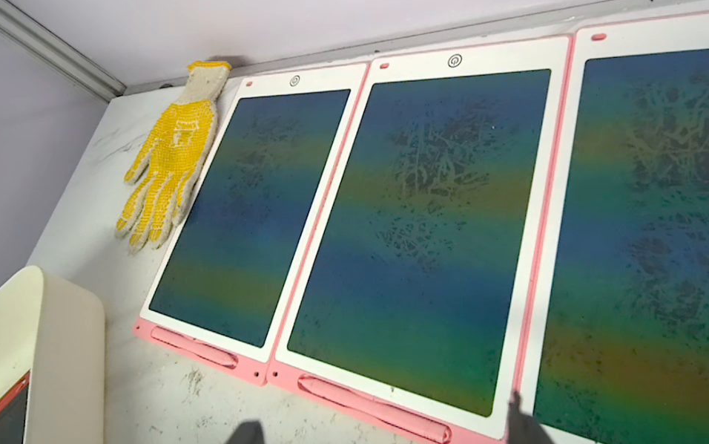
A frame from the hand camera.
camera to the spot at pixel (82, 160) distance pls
76cm
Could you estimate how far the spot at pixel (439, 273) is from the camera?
36cm
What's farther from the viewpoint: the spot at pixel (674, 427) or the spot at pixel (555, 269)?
the spot at pixel (555, 269)
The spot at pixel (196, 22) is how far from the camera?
60cm
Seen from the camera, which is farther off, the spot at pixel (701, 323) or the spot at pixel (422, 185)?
the spot at pixel (422, 185)
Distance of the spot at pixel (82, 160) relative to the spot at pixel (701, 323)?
78cm
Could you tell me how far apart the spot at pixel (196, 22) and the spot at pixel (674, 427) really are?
59cm
